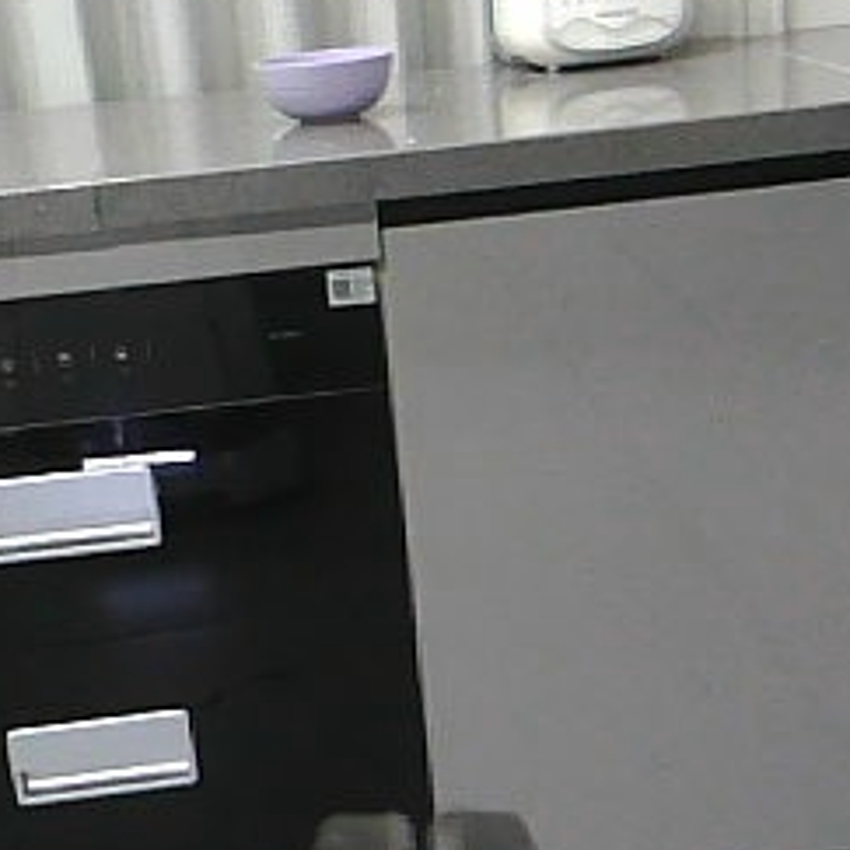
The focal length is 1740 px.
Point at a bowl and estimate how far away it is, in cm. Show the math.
Location: (306, 82)
Edges: (266, 91), (388, 79)
Size in the image = √((388 - 266)² + (91 - 79)²) = 123 px
True size ≈ 11.3 cm
Depth = focal length × true size / size in the image = 1740 × 11.3 / 123 = 159.9 cm
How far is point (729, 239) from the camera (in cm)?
147.8
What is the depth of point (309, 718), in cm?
160.8
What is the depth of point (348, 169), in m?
1.421
